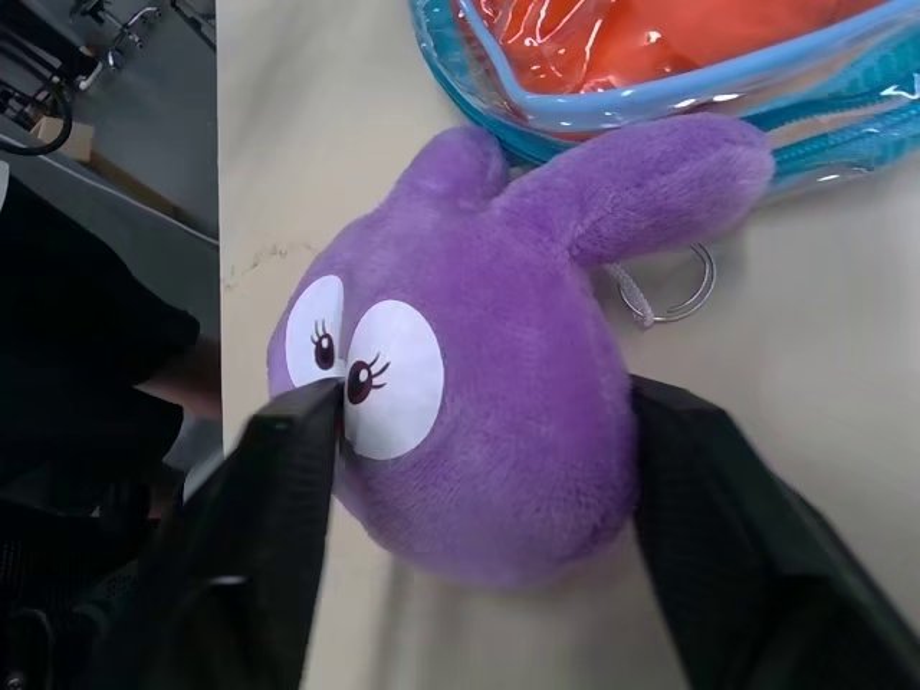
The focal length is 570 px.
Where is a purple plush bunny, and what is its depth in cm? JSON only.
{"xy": [486, 463], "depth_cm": 8.4}
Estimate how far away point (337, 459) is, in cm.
10.1
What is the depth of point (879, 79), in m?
0.10
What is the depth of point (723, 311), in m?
0.12
